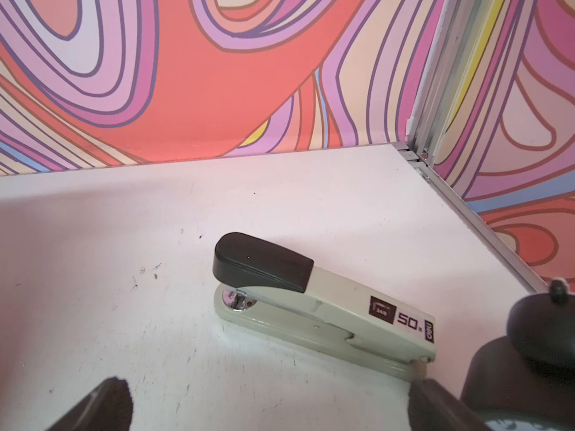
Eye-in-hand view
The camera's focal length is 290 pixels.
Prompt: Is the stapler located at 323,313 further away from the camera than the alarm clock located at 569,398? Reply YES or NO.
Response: YES.

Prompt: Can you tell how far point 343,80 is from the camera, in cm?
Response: That's 42.0 cm.

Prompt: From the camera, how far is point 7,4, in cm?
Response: Approximately 31.0 cm.

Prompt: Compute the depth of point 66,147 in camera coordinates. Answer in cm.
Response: About 39.5 cm.

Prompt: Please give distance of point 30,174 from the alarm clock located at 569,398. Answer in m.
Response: It comes to 0.523 m.

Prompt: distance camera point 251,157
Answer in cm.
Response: It's 41.1 cm away.

